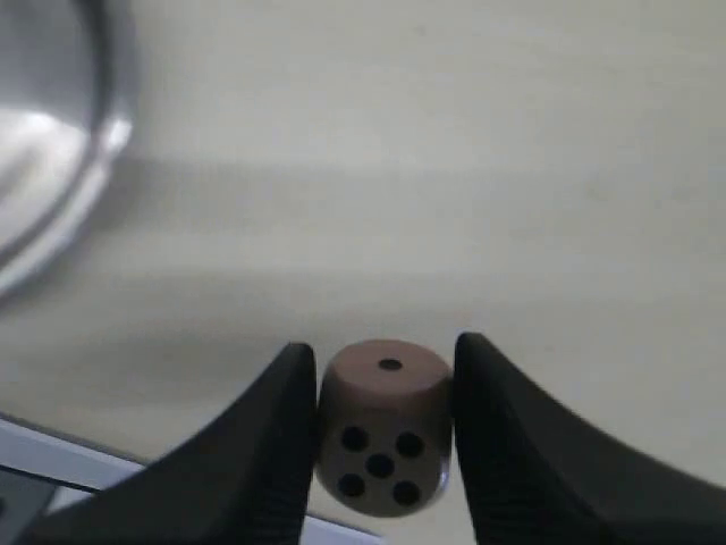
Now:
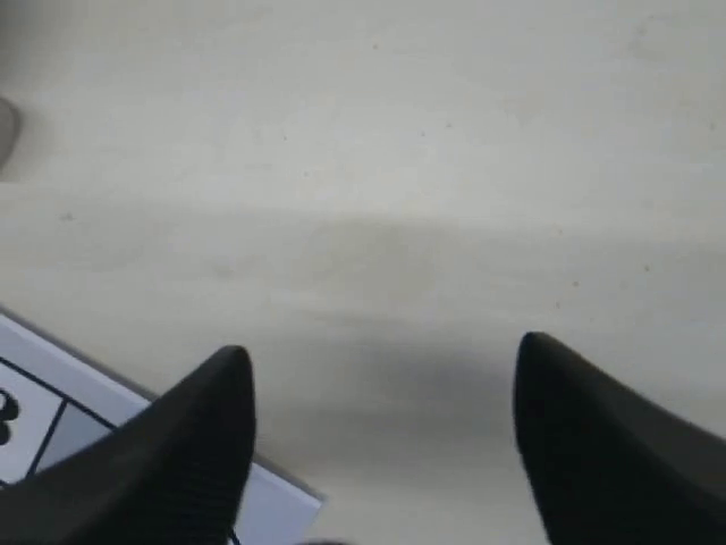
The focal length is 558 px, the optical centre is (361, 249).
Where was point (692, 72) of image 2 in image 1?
[624, 207]
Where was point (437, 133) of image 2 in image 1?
[471, 263]
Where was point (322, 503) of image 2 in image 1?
out of view
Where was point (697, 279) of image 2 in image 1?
[630, 344]
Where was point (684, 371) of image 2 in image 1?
[626, 405]
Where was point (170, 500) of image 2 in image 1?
on the gripper
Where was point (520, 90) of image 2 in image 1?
[523, 227]
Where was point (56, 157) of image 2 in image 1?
[167, 315]
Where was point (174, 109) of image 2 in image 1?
[271, 264]
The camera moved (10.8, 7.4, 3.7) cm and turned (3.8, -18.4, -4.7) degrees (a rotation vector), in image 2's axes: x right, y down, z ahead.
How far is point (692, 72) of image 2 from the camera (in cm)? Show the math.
Same point in image 1: (624, 207)
Lens distortion: small
Corrected for the turn = (624, 207) rotated by (-3.8, 18.4, 4.7) degrees = (894, 274)
Shift in x = 894 - 692 = 202 px
Pixels from centre = 894 - 361 = 533 px
Depth = (focal length * move right - pixels from centre * move ahead) / shift = (558 * 10.8 - 533 * 3.7) / 202 = (6026.4 - 1972.1) / 202 = 4054.3 / 202 = 20.1 cm
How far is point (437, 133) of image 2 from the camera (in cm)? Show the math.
Same point in image 1: (471, 263)
Lens distortion: small
Corrected for the turn = (471, 263) rotated by (-3.8, 18.4, 4.7) degrees = (675, 323)
Shift in x = 675 - 437 = 238 px
Pixels from centre = 675 - 361 = 314 px
Depth = (focal length * move right - pixels from centre * move ahead) / shift = (558 * 10.8 - 314 * 3.7) / 238 = (6026.4 - 1161.8) / 238 = 4864.6 / 238 = 20.4 cm
